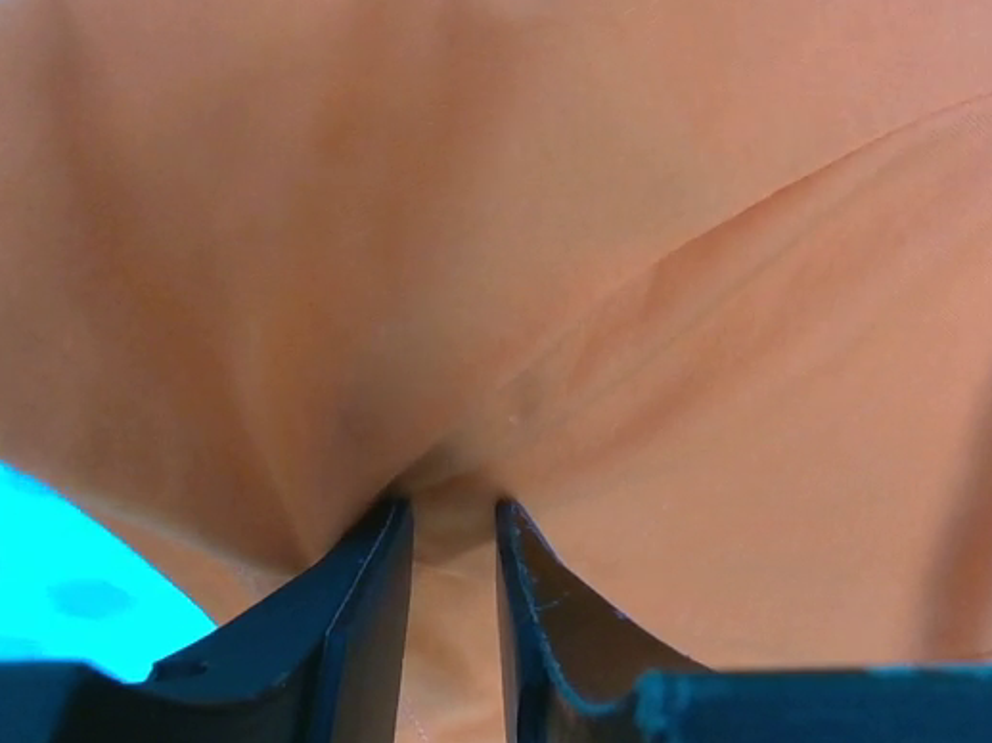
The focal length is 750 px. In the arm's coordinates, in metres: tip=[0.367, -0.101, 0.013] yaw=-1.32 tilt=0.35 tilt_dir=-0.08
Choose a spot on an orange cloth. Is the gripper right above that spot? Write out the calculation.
Orange cloth: at (673, 234)
Going straight down, the gripper lands at: (449, 512)
Offset right in the picture ≈ 0.037 m
Offset up in the picture ≈ 0.057 m
Picture right, in the arm's axes = (cos(yaw), sin(yaw)) = (cos(-1.32), sin(-1.32)) = (0.248, -0.969)
Picture up, in the arm's axes = (-sin(yaw), cos(yaw)) = (0.969, 0.248)
Move = offset right · picture right + offset up · picture up = 0.037 · (0.248, -0.969) + 0.057 · (0.969, 0.248) = (0.064, -0.022) m
New position = tip + move = (0.367, -0.101) + (0.064, -0.022) = (0.431, -0.123) m
Distance to move = √(0.064² + (-0.022)²) = 0.068 m
Lined up (within 0.02 m)? 0.068 ≥ 0.02, so no
